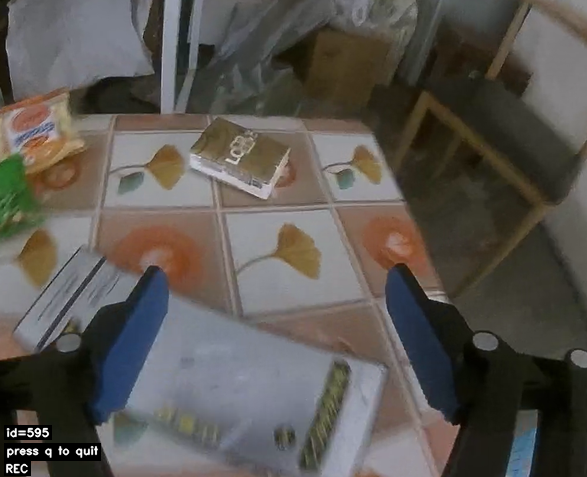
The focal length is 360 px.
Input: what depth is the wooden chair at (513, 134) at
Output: I'd say 66.6 cm.
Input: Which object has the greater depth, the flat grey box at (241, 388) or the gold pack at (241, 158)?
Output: The gold pack is further away.
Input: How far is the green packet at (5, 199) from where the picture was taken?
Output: That's 21.5 cm.
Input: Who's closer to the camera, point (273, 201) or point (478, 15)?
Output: I'd say point (273, 201).
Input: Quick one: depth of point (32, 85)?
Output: I'd estimate 93.8 cm.
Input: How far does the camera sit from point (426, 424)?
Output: Roughly 21.3 cm from the viewpoint.
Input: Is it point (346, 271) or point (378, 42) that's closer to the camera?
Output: It's point (346, 271).
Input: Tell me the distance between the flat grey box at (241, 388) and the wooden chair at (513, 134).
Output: My estimate is 75.9 cm.
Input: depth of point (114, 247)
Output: 24.5 cm, roughly.
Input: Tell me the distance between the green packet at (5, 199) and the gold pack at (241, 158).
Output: Somewhere around 20.0 cm.
